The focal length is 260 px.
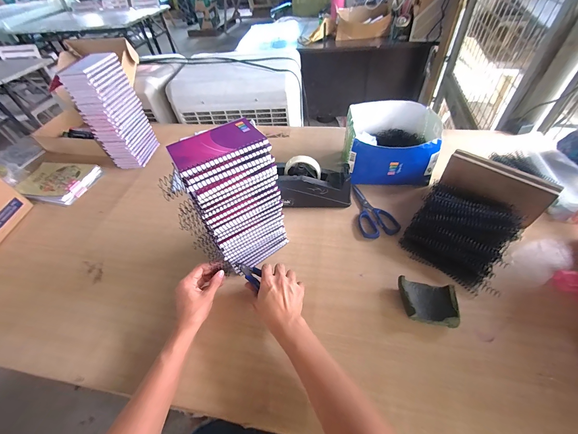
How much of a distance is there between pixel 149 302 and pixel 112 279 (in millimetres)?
127

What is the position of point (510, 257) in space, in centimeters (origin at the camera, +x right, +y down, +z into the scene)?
(45.1, 8.2, 52.1)

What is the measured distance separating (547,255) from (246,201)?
60.6cm

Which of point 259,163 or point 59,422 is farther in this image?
point 59,422

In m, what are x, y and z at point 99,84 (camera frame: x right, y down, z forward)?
(-0.498, -0.347, 0.673)

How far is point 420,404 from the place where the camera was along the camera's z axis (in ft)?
1.257

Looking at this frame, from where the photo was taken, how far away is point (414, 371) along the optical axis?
40.8 centimetres

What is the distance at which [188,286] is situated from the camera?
0.444m

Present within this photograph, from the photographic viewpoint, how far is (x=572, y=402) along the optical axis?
14.10 inches

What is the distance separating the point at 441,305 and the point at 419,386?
5.22 inches

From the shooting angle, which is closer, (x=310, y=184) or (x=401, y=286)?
(x=401, y=286)

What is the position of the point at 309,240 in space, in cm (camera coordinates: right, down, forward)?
(4.8, 5.5, 59.0)

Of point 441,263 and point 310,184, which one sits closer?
point 441,263

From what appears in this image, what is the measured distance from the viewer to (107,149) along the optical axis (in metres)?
0.807

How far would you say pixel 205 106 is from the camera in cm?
99.5

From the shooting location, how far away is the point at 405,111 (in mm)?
723

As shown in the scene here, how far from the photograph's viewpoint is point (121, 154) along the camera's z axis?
817 millimetres

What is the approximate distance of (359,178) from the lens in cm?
67.9

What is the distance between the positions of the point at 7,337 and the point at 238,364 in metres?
0.460

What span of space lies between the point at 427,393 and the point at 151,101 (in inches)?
49.51

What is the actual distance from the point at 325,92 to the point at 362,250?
2.266m

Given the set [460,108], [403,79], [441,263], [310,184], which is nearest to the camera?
[441,263]

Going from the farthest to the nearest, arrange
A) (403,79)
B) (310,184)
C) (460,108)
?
(403,79)
(460,108)
(310,184)
